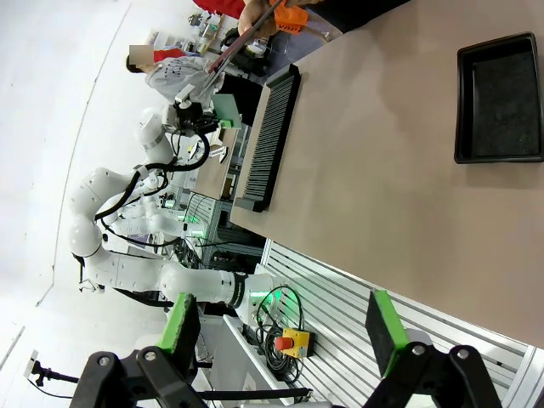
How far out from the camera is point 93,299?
435.4 centimetres

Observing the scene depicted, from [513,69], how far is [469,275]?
29.3 centimetres

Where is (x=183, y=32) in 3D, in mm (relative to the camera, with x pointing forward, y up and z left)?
(4470, 3044, 1541)

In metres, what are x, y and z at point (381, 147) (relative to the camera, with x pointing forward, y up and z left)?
(0.538, 0.118, -0.201)

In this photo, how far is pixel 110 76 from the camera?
413.7 centimetres

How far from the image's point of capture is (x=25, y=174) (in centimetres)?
376.1

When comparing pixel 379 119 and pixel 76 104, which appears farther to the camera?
pixel 76 104

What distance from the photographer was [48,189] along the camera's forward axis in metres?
4.00

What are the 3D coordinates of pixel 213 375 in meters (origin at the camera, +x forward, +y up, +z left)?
(1.246, -0.753, 0.272)

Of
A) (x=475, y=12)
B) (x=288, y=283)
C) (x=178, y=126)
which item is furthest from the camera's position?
(x=288, y=283)

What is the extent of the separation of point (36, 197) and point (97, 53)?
2.53 m

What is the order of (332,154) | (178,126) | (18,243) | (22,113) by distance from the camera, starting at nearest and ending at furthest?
(332,154) < (178,126) < (22,113) < (18,243)

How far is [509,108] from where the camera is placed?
302mm

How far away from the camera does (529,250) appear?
26.3 centimetres

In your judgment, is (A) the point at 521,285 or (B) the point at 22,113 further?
(B) the point at 22,113

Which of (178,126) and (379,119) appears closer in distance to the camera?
(379,119)

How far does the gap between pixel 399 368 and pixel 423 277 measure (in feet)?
1.19

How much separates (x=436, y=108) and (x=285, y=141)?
0.53 metres

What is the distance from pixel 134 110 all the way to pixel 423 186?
16.330 ft

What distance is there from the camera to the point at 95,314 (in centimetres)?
396.0

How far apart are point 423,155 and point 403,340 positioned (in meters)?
0.42

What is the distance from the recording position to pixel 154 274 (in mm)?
880

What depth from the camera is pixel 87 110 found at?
13.404 feet
